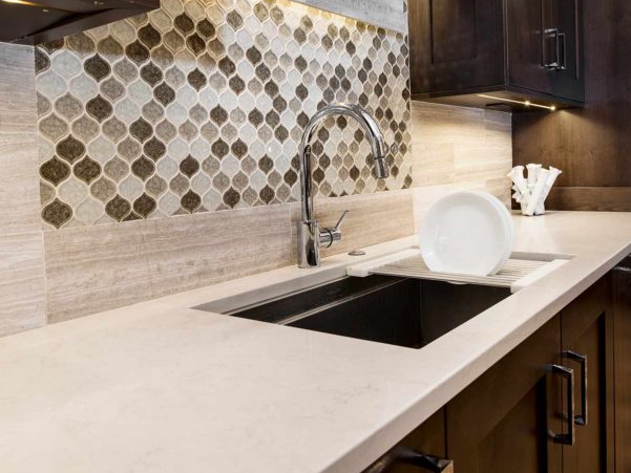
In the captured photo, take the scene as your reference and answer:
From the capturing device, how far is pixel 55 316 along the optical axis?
1.14 m

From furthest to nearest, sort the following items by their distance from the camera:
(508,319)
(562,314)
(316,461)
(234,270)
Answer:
1. (234,270)
2. (562,314)
3. (508,319)
4. (316,461)

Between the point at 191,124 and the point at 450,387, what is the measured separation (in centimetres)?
86

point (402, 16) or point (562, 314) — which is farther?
point (402, 16)

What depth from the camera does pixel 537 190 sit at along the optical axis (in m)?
2.71

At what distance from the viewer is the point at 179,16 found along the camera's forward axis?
1351mm

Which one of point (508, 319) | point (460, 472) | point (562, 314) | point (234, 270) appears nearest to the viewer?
point (460, 472)

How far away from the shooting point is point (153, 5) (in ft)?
2.75

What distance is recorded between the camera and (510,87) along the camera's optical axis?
2063 mm

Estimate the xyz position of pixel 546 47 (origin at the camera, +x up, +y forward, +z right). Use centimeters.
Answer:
(71, 237, 87)

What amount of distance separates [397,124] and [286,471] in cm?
169

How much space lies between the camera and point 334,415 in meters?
0.65

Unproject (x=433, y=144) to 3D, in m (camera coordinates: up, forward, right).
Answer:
(0.34, 2.31, 0.43)

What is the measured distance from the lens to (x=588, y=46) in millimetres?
2809

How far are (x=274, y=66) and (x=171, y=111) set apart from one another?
0.37 metres

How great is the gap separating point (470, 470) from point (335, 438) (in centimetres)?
34

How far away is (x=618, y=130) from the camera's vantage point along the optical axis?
9.08 feet

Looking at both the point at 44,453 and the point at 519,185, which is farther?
the point at 519,185

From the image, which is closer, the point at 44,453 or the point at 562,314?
the point at 44,453

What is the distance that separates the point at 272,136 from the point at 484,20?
0.94 metres

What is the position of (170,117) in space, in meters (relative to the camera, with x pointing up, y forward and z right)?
(0.25, 1.33, -0.30)

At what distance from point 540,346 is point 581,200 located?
2.02m

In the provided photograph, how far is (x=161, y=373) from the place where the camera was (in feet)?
2.70
